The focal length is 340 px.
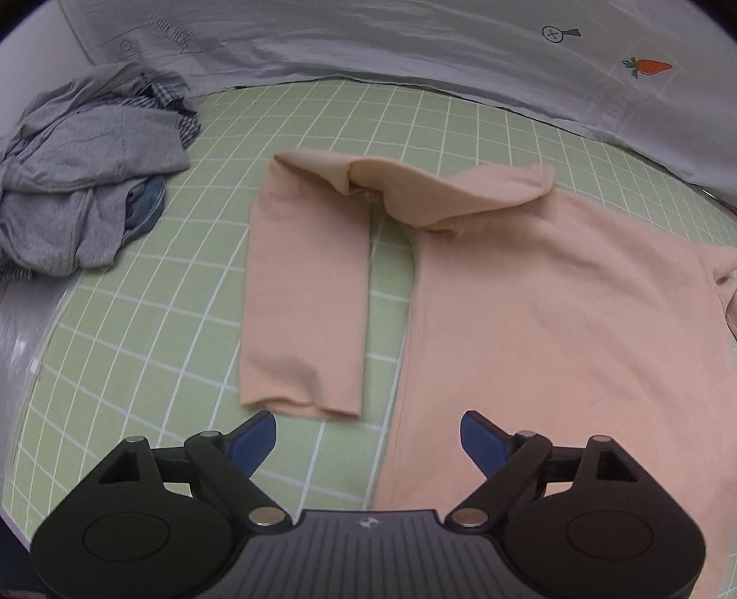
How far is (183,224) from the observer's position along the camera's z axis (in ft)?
0.946

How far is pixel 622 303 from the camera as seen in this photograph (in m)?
0.240

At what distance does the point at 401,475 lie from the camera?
20.0 centimetres

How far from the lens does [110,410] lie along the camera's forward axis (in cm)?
21.8

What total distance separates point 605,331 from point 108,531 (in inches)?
11.98

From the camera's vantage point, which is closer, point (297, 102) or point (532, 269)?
point (532, 269)

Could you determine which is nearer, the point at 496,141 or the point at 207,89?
the point at 496,141

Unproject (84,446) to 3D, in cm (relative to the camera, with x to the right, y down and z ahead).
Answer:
(-23.9, 9.2, 20.6)

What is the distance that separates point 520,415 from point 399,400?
82 mm

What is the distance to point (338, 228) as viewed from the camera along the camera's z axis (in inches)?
10.76

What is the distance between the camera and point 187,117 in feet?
1.129

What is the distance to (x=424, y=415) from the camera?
215mm

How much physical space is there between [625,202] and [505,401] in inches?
11.87

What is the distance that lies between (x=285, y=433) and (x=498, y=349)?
0.155 meters

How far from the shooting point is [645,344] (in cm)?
22.3

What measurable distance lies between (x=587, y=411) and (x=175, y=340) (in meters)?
0.312

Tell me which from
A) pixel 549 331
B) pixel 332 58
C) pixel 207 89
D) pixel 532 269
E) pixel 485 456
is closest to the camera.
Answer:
pixel 485 456

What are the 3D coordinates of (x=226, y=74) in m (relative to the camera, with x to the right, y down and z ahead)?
(-0.230, -0.430, 0.408)

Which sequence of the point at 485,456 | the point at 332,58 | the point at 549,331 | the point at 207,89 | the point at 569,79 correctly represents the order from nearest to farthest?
the point at 485,456 → the point at 549,331 → the point at 569,79 → the point at 332,58 → the point at 207,89

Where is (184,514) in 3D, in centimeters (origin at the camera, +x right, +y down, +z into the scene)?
(-3.7, 3.6, 5.6)

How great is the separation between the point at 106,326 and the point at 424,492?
0.298 m

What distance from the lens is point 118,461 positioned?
7.4 cm

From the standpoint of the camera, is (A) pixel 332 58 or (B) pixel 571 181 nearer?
(B) pixel 571 181
